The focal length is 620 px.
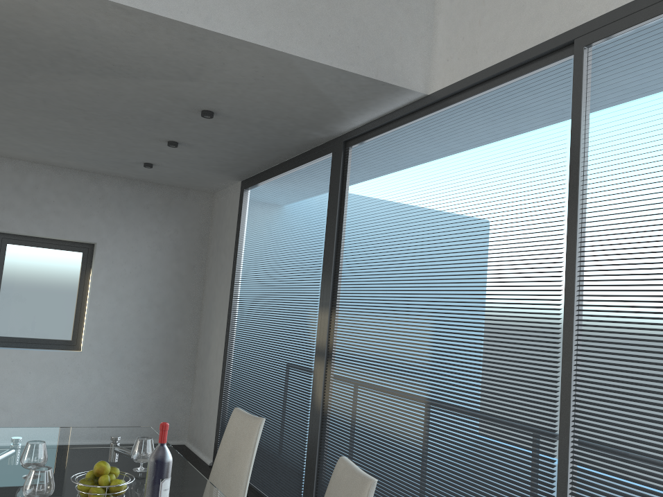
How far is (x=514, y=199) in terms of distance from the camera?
2722 millimetres

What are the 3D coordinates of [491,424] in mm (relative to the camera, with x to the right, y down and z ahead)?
(682, 751, 2633)

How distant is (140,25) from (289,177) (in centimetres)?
229

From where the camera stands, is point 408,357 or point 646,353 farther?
point 408,357

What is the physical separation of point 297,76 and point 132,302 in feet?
12.7

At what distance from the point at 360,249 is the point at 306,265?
28.8 inches

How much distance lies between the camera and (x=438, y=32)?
3.36 metres

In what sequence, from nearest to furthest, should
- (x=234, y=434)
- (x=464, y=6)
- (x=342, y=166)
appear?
(x=234, y=434) < (x=464, y=6) < (x=342, y=166)

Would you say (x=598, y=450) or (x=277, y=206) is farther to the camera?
(x=277, y=206)

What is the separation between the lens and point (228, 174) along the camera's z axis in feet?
18.9

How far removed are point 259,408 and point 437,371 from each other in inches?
88.2

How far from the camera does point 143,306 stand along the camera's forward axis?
6373 millimetres

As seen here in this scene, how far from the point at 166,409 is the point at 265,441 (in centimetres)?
209

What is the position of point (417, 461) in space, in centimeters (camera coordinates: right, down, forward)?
(43, 105, 304)

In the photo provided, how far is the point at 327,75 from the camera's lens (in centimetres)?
322

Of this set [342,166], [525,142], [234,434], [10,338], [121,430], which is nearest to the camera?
[525,142]

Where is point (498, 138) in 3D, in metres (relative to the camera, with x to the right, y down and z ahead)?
(0.78, -0.51, 2.86)

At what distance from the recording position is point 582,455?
7.28ft

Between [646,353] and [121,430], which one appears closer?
[646,353]

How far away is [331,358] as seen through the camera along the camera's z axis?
4.00 m

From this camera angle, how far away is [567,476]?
7.44 ft

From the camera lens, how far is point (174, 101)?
12.5 feet

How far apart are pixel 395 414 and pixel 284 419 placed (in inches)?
55.8
